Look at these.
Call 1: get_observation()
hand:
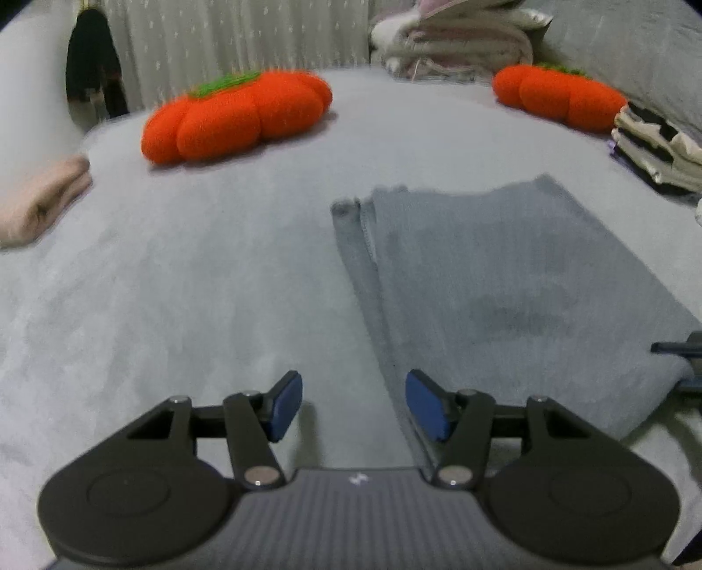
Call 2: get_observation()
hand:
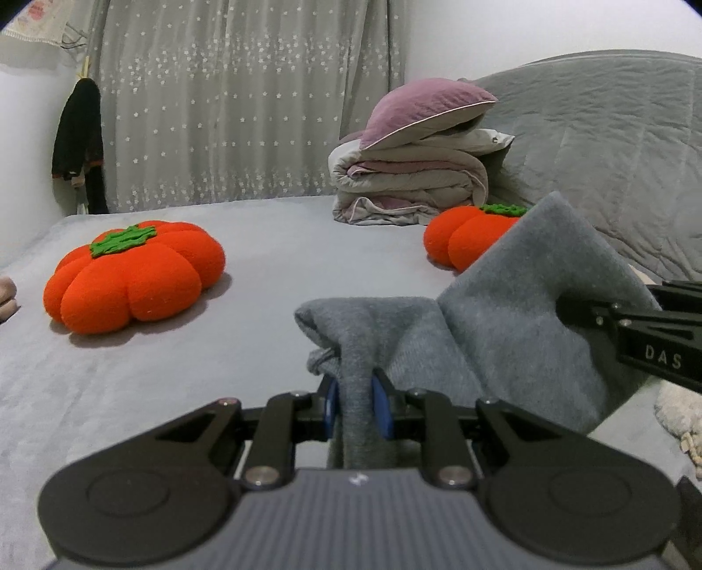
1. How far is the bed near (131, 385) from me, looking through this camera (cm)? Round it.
32 centimetres
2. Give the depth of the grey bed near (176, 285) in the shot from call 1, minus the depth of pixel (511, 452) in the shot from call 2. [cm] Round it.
19 centimetres
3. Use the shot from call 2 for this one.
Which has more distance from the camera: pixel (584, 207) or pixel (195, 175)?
pixel (195, 175)
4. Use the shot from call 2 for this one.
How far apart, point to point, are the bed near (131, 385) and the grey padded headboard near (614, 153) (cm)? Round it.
108 centimetres
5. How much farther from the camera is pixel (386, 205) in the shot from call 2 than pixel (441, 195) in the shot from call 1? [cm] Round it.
69 centimetres
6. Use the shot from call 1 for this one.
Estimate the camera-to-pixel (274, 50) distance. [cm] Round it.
176 centimetres
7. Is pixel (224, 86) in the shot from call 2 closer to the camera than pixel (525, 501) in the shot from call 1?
no
